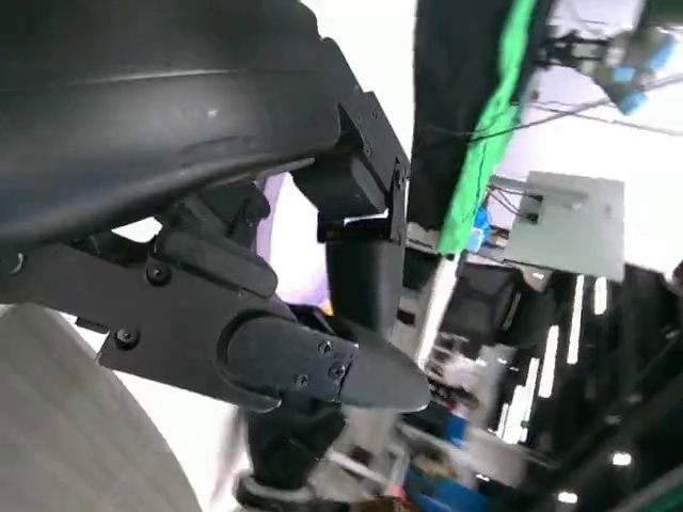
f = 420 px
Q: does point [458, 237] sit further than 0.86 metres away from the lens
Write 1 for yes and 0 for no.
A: 1
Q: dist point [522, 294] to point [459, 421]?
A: 3.41 metres.
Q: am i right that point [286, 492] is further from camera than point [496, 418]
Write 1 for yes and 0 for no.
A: 0
